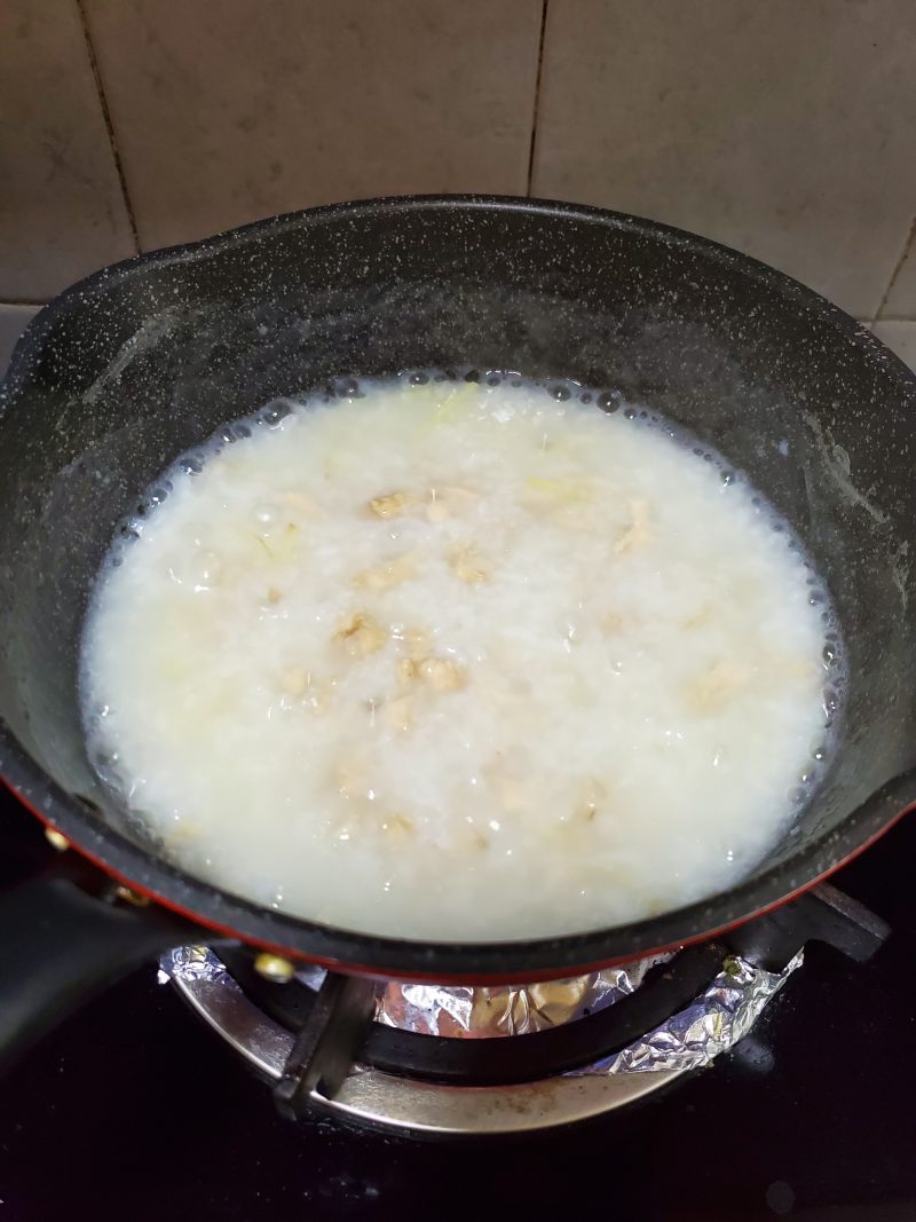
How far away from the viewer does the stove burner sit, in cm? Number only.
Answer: 51.8
